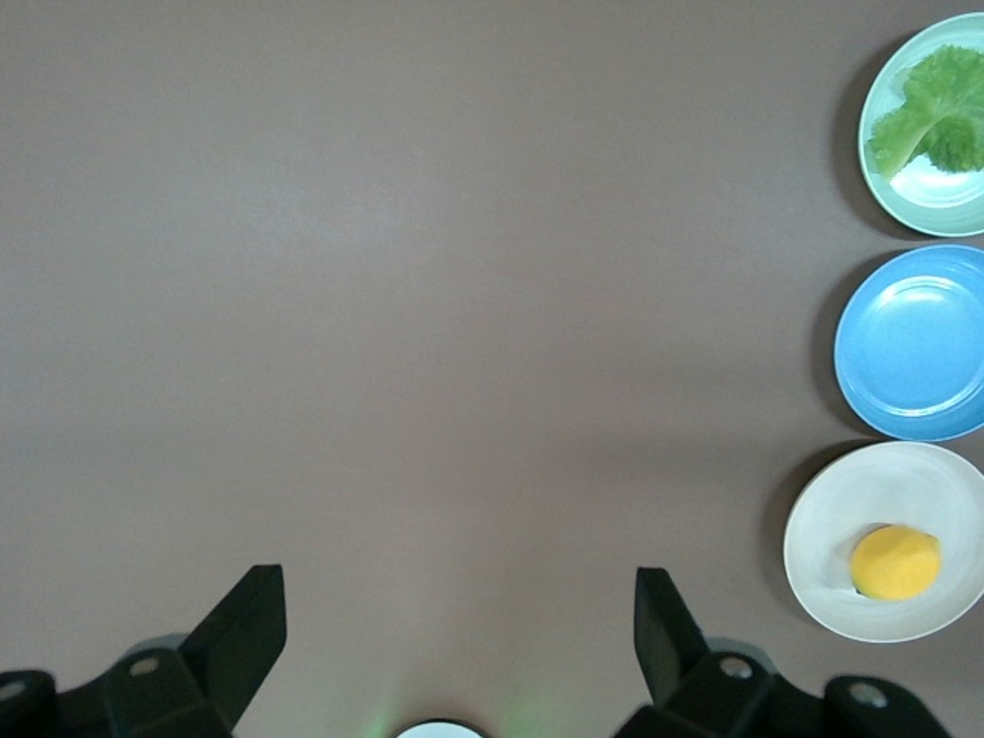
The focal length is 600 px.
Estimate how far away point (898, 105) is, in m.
0.57
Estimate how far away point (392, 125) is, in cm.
59.3
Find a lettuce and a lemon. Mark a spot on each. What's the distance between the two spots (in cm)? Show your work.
Lettuce: pixel (932, 114), depth ≈ 55.9 cm
Lemon: pixel (894, 561), depth ≈ 60.3 cm
Gap across the image ≈ 43.7 cm
Depth gap = 60.3 − 55.9 = 4.4 cm
Distance = √(gap across the image² + depth gap²) = √(43.7² + 4.4²) = 43.9 cm
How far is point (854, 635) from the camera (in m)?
0.65
